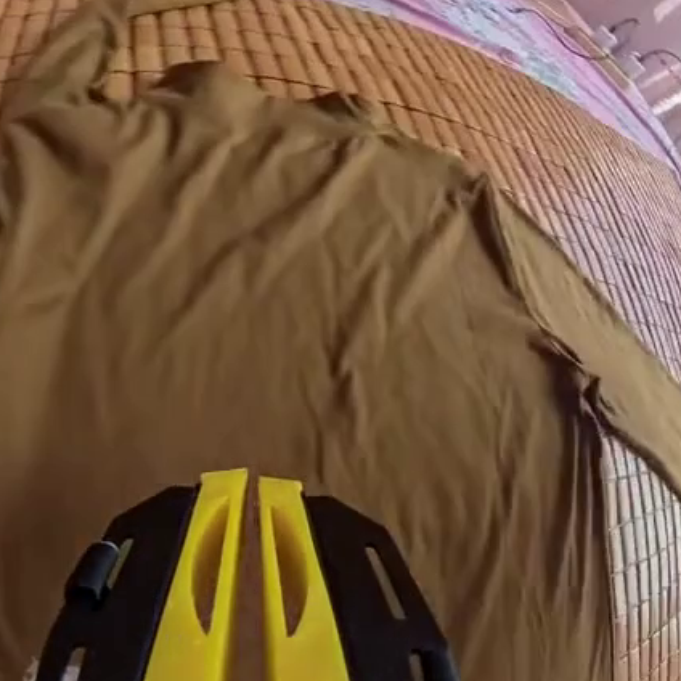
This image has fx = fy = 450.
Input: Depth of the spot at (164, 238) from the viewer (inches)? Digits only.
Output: 10.0
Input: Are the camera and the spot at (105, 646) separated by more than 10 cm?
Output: no
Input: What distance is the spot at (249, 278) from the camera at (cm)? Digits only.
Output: 27.0
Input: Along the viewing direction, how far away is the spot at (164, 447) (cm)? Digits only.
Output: 20.9
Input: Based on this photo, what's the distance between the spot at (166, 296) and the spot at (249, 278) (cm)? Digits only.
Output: 5.2
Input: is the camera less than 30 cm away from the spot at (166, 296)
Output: yes
